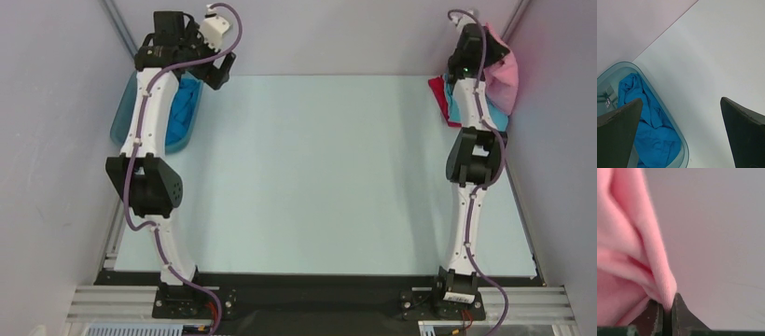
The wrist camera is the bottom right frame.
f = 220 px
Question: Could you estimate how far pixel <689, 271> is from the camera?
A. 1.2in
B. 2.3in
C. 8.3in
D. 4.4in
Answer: C

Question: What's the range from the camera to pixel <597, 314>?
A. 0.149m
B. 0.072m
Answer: A

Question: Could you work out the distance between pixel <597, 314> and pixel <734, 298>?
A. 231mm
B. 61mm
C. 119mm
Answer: C

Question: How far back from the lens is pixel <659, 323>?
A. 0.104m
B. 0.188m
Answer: A

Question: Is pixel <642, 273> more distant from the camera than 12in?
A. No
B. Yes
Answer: A

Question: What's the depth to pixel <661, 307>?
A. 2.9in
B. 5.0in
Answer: B

